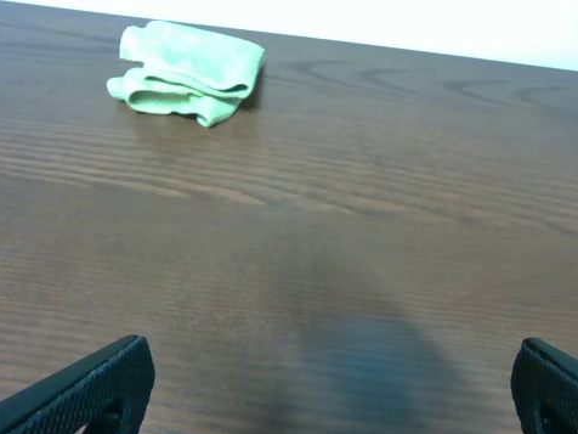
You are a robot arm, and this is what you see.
**What's the sideways correction so the jaws line up with the cloth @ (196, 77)? Roughly is fine.**
left by 126 mm

**I want to know how far the cloth is from the camera. Roughly is fine.**
roughly 371 mm

